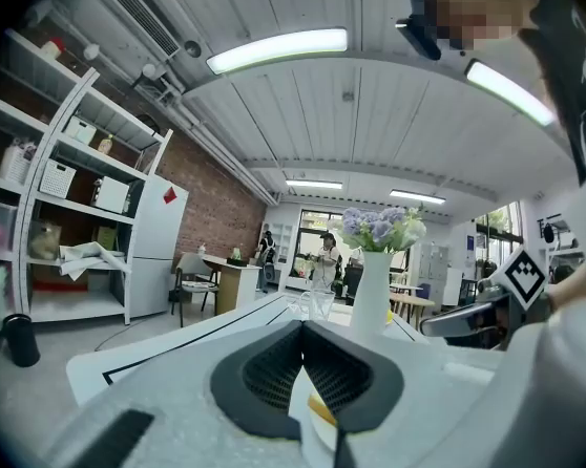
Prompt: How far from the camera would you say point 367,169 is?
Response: About 2.67 metres.

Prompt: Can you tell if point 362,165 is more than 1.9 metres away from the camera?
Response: Yep.

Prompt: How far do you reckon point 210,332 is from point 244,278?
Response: About 1.81 metres.

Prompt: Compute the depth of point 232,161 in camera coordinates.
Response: About 2.71 metres.

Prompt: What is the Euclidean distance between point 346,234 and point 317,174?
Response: About 3.42 metres.

